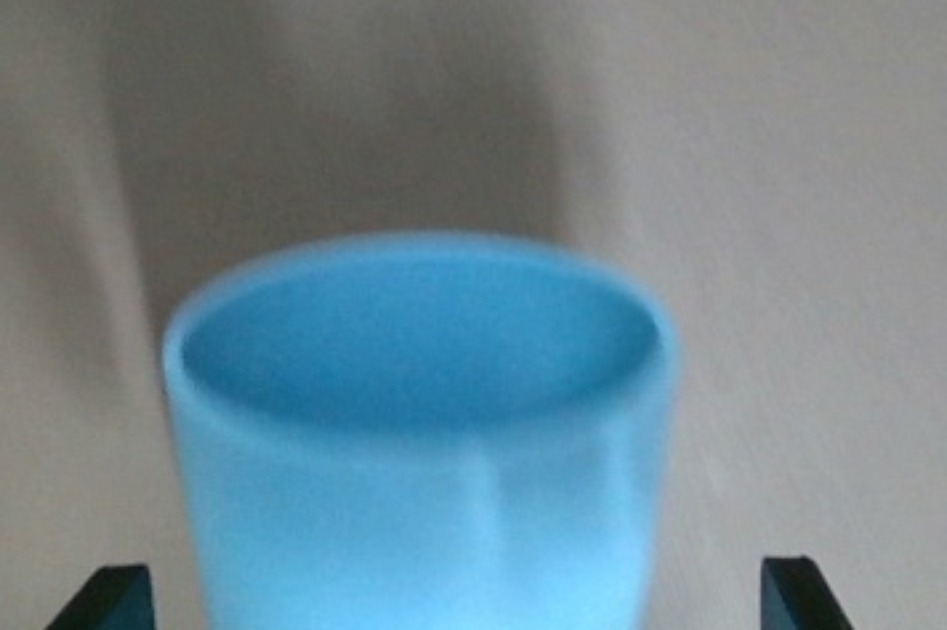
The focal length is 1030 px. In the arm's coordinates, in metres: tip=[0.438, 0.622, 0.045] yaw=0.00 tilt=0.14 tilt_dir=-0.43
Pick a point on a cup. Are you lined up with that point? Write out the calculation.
Cup: at (424, 418)
Spot straight below the gripper: (460, 578)
Offset right in the image ≈ -0.004 m
Offset up in the image ≈ 0.016 m
Image right, in the arm's axes = (cos(yaw), sin(yaw)) = (cos(0.00), sin(0.00)) = (1.000, 0.000)
Image up, in the arm's axes = (-sin(yaw), cos(yaw)) = (0.000, 1.000)
Move = offset right × image right + offset up × image up = -0.004 × (1.000, 0.000) + 0.016 × (0.000, 1.000) = (-0.004, 0.016) m
Goal = tip + move = (0.438, 0.622) + (-0.004, 0.016) = (0.434, 0.638) m
Distance to move = √((-0.004)² + 0.016²) = 0.016 m
Lined up (within 0.02 m)? 0.016 < 0.02, so yes
